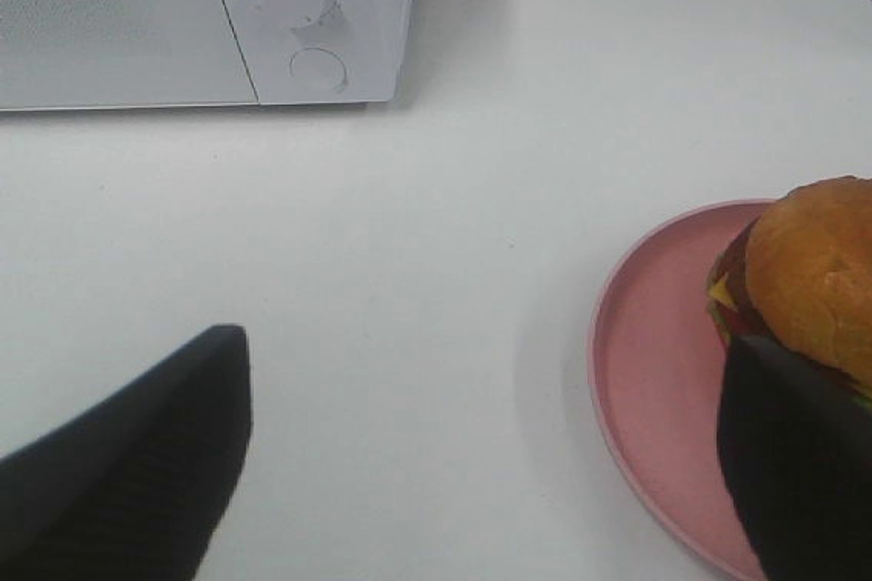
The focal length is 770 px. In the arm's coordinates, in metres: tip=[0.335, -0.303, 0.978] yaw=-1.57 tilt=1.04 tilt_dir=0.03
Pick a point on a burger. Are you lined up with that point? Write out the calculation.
Burger: at (865, 278)
Where the gripper would land if it went straight down: below the picture
Offset right in the picture ≈ 0.145 m
Offset up in the picture ≈ 0.111 m
Picture right, in the arm's axes = (cos(yaw), sin(yaw)) = (cos(-1.57), sin(-1.57)) = (0.001, -1.000)
Picture up, in the arm's axes = (-sin(yaw), cos(yaw)) = (1.000, 0.001)
Move = offset right × picture right + offset up × picture up = 0.145 × (0.001, -1.000) + 0.111 × (1.000, 0.001) = (0.111, -0.145) m
Goal = tip + move = (0.335, -0.303) + (0.111, -0.145) = (0.446, -0.448) m
Distance to move = √(0.111² + (-0.145)²) = 0.183 m
Lined up (within 0.02 m)? 0.183 ≥ 0.02, so no
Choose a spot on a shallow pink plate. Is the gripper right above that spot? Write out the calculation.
Shallow pink plate: at (654, 352)
Where the gripper would land if it went straight down: below the picture
Offset right in the picture ≈ 0.076 m
Offset up in the picture ≈ 0.125 m
Picture right, in the arm's axes = (cos(yaw), sin(yaw)) = (cos(-1.57), sin(-1.57)) = (0.001, -1.000)
Picture up, in the arm's axes = (-sin(yaw), cos(yaw)) = (1.000, 0.001)
Move = offset right × picture right + offset up × picture up = 0.076 × (0.001, -1.000) + 0.125 × (1.000, 0.001) = (0.125, -0.076) m
Goal = tip + move = (0.335, -0.303) + (0.125, -0.076) = (0.460, -0.379) m
Distance to move = √(0.125² + (-0.076)²) = 0.146 m
Lined up (within 0.02 m)? 0.146 ≥ 0.02, so no
